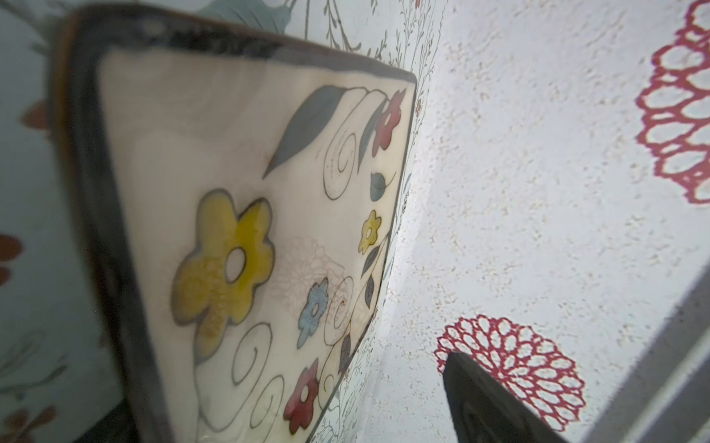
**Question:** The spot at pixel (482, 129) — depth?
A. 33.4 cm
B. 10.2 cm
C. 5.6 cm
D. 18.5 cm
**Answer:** A.

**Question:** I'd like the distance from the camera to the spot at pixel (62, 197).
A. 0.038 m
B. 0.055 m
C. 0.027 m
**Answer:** B.

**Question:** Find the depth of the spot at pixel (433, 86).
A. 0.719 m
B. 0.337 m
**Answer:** B.

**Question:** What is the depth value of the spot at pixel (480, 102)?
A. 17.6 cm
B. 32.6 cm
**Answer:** B.

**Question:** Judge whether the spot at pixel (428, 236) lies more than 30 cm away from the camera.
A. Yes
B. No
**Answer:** A.

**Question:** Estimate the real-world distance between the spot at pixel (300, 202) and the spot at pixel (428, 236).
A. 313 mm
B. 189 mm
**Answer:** A.

